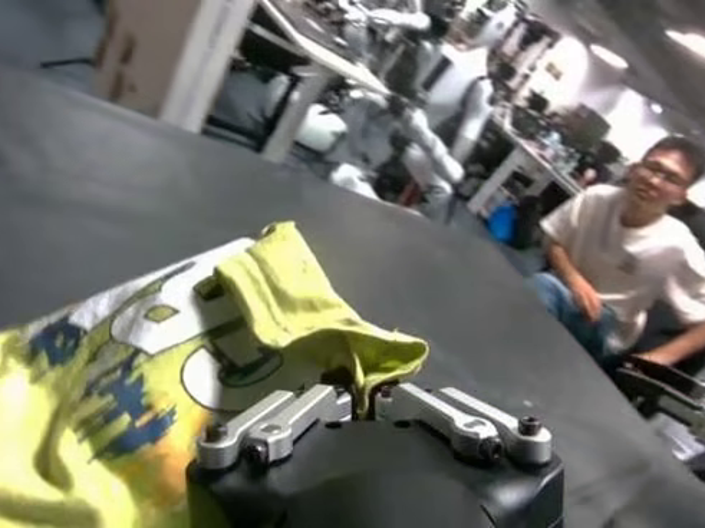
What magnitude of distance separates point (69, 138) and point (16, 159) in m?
0.07

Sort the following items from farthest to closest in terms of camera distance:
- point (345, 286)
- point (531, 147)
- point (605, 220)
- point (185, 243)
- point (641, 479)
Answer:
1. point (531, 147)
2. point (605, 220)
3. point (641, 479)
4. point (345, 286)
5. point (185, 243)

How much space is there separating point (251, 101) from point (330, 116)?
0.61 metres

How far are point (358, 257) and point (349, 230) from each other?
5.9 cm

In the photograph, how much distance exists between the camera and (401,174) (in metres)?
2.48

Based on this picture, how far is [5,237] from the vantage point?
12.13 inches

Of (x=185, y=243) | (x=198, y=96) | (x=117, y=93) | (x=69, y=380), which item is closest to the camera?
(x=69, y=380)

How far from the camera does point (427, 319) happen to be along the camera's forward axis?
1.882ft

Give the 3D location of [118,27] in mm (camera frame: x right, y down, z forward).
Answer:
(-725, -730, 1429)

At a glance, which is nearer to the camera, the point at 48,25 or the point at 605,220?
the point at 605,220

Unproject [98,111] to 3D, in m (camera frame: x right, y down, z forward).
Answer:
(-0.264, -0.158, 0.479)

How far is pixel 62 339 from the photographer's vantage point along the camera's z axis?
8.87 inches

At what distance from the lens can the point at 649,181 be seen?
4.797 ft

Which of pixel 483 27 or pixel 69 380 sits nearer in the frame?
pixel 69 380

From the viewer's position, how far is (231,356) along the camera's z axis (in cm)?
24.4

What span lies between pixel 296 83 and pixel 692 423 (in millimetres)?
2329

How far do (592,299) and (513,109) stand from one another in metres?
2.95

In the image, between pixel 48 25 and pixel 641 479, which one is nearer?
pixel 641 479

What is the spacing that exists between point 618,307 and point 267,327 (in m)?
1.66

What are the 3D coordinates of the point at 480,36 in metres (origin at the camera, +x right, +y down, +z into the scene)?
(0.536, -0.955, 1.991)

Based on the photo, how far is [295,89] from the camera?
2.40 meters

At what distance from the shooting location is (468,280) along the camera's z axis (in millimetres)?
751

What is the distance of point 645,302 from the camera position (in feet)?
5.17
